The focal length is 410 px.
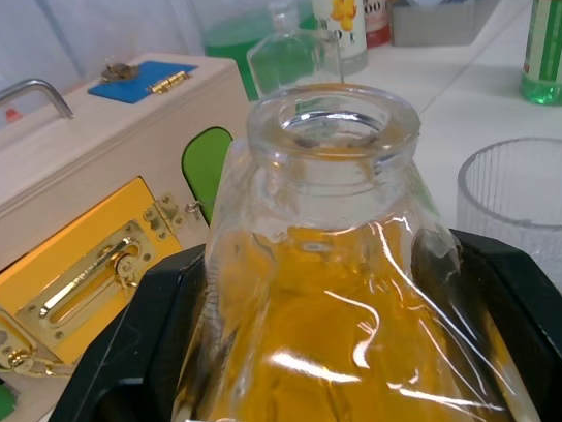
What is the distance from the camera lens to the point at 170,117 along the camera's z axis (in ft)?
0.873

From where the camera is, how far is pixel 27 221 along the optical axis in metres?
0.223

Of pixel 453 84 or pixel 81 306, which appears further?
pixel 453 84

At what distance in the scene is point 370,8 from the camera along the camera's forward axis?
556 mm

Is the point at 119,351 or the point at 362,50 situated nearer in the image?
the point at 119,351

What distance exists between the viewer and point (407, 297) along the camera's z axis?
0.249 feet

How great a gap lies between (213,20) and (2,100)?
10.87 inches

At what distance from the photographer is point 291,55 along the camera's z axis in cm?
42.2

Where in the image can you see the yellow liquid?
[338,379]

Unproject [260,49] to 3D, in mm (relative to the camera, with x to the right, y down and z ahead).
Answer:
(-22, -176, 442)

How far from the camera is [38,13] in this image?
0.337 m

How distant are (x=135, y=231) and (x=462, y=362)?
0.234 metres

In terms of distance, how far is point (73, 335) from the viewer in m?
0.243

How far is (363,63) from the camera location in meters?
0.532

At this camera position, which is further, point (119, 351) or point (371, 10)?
point (371, 10)

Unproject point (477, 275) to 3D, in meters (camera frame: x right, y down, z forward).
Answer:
(0.038, 0.012, 0.077)

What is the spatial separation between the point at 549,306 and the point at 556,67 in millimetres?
384

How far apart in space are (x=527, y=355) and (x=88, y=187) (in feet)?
0.780
